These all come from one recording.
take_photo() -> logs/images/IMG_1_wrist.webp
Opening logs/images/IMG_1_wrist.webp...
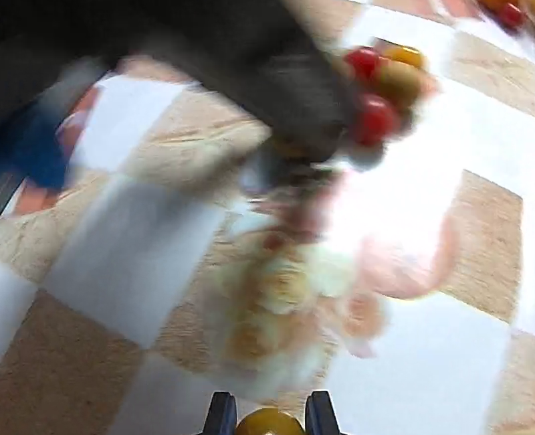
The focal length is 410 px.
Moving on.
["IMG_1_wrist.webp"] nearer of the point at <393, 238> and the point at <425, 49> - The point at <393, 238>.
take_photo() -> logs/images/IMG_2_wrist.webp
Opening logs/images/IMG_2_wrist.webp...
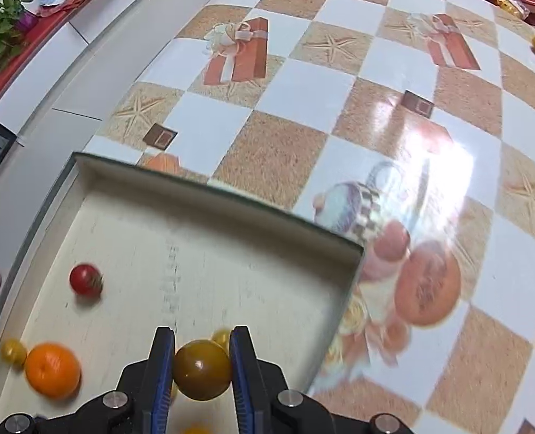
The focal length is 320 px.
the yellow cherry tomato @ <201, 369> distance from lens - 101 mm.
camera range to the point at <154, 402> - 70 mm.
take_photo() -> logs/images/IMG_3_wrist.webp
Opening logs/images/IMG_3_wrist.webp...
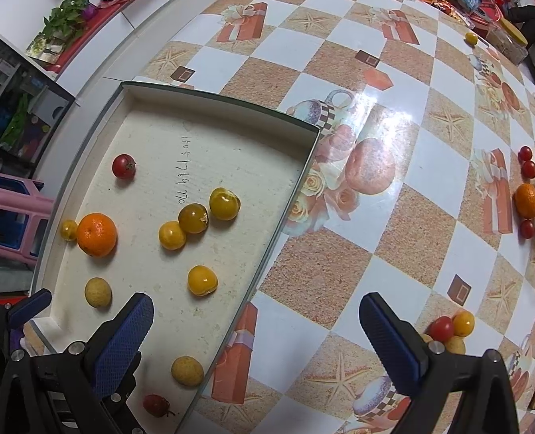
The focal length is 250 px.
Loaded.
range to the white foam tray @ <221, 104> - 185 mm.
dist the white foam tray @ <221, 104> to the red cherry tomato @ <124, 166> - 100 mm.
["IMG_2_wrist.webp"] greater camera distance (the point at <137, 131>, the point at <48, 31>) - The point at <48, 31>.
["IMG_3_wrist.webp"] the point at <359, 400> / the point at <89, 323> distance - 262 mm.
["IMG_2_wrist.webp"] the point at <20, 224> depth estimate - 958 mm.
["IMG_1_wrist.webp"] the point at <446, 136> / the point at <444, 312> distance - 93 mm.
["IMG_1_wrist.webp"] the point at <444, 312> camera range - 143 mm.
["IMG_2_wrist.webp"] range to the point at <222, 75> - 259 mm.
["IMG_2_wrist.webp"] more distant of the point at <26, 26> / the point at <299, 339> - The point at <26, 26>.
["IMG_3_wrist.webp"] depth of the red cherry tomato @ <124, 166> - 187 mm.
